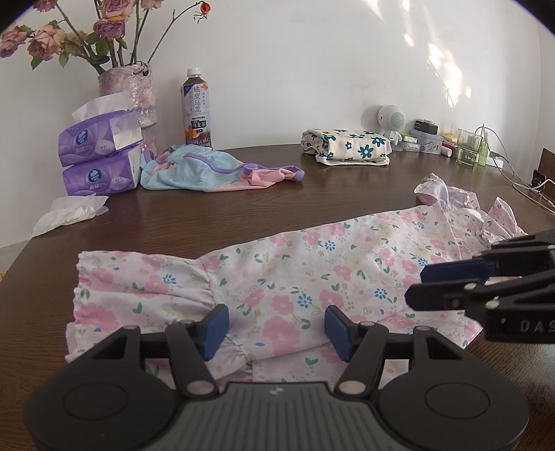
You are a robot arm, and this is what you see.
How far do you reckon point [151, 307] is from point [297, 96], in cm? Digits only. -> 63.6
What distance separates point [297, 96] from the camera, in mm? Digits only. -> 585
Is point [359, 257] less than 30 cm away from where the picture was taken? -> Yep.
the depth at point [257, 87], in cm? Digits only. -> 54.9
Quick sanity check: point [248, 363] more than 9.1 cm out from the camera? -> Yep.
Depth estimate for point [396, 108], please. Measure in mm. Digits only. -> 596
